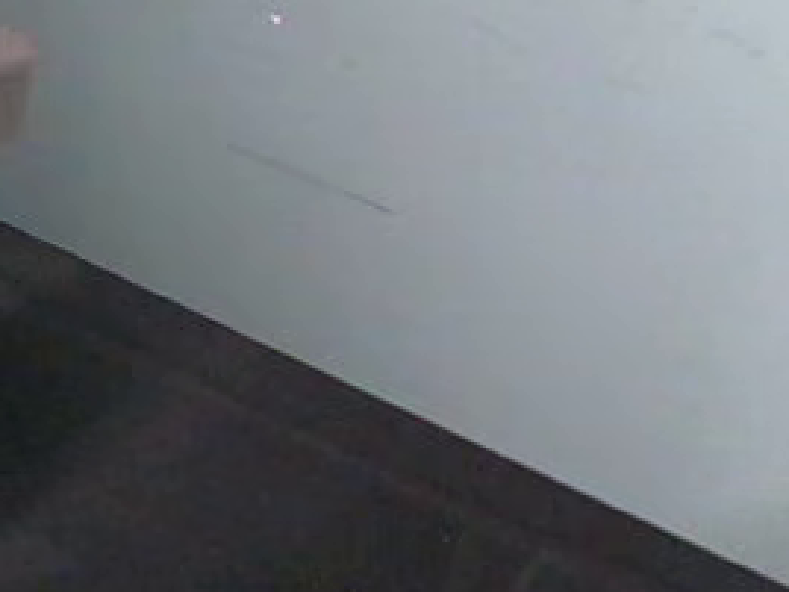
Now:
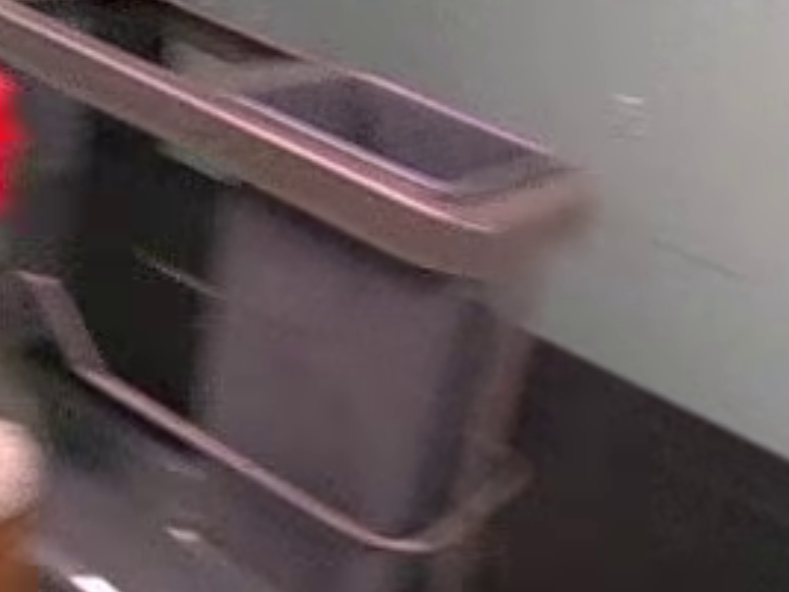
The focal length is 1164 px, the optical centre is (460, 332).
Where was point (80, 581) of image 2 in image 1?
out of view
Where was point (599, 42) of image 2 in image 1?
out of view
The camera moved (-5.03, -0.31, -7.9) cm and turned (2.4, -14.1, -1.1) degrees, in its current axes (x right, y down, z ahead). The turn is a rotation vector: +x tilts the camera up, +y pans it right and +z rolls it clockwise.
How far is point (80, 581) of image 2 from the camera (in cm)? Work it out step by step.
Same point in image 1: out of view, so can't triangulate
Depth ≈ 32.0 cm
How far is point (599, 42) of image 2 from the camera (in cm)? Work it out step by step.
Same point in image 1: out of view, so can't triangulate
Depth ≈ 82.6 cm
